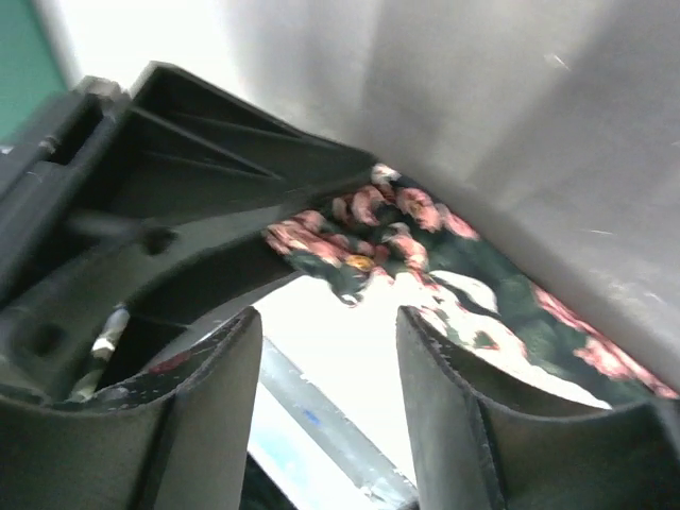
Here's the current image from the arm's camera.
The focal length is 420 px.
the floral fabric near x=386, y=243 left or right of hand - Right.
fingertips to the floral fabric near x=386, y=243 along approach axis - 0.026 m.
